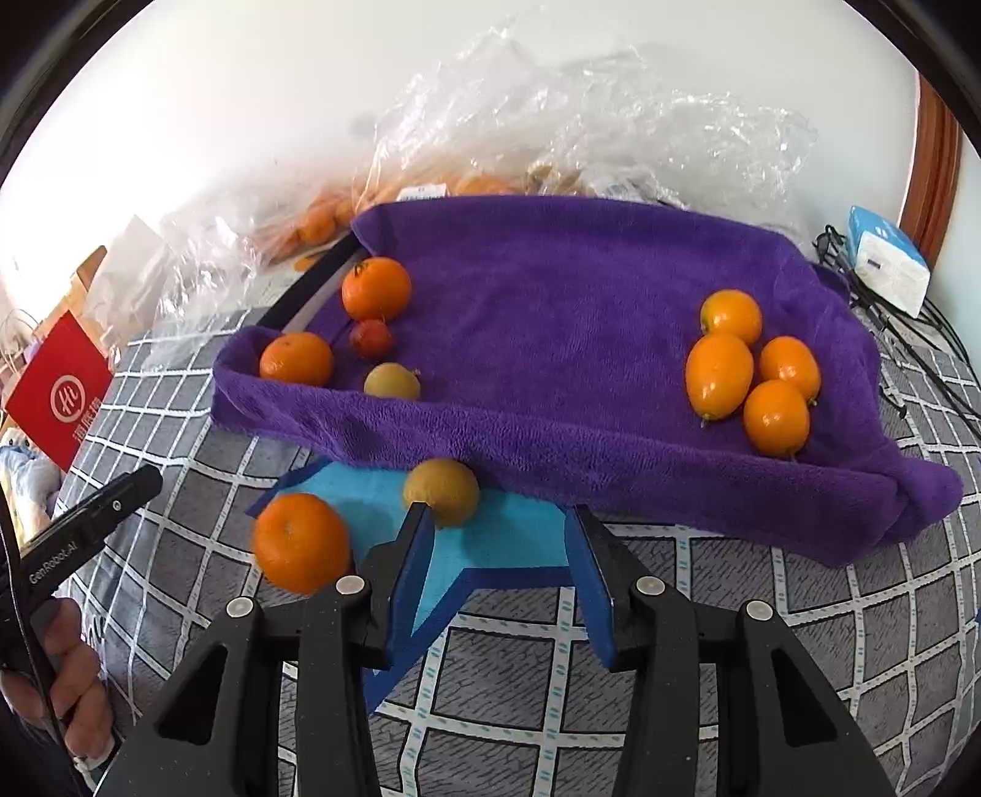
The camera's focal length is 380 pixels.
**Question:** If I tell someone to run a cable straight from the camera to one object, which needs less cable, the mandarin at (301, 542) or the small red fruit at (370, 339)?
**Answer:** The mandarin.

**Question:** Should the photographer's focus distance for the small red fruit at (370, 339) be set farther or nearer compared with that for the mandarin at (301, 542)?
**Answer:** Farther.

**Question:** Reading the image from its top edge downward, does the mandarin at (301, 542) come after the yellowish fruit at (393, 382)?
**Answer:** Yes.

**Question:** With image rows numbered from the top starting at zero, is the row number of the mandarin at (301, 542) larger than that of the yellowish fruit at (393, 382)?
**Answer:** Yes.

